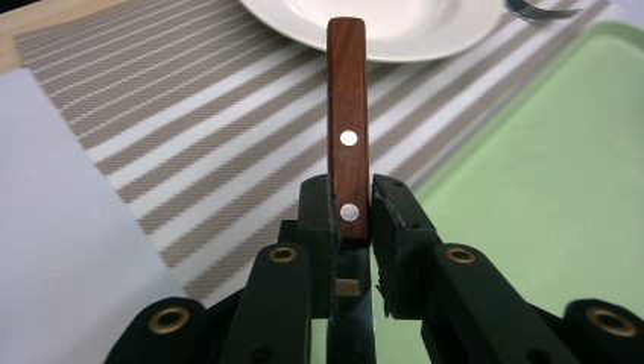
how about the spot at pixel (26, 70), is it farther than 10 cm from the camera Yes
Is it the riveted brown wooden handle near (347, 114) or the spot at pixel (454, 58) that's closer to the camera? riveted brown wooden handle near (347, 114)
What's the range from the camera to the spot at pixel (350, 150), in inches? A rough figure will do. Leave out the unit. 4
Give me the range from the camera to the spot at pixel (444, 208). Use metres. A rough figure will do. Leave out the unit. 0.19
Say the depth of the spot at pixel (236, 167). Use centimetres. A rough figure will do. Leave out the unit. 19
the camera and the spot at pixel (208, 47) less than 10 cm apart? No
